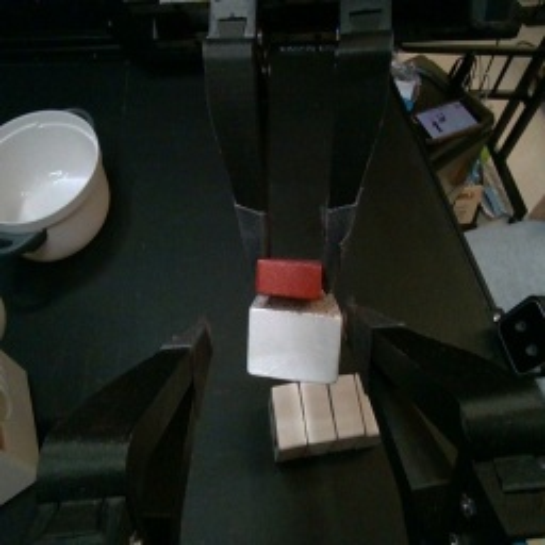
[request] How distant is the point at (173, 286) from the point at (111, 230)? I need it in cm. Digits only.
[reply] 8.8
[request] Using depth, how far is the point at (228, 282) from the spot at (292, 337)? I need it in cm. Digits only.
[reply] 23.3
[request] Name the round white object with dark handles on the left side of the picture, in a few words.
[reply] A white cooking pot
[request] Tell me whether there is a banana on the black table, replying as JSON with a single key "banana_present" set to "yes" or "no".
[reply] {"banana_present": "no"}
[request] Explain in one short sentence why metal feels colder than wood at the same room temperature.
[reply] Metal conducts heat away from your skin faster than wood does.
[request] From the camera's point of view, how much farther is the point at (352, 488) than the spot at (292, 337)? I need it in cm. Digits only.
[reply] 15.4
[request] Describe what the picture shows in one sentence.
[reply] Black gripper fingers surround a red block, a whitish block and some pale wooden blocks on a black table, with a white pot to the left.
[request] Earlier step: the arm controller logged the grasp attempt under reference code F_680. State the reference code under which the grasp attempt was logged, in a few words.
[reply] F_680
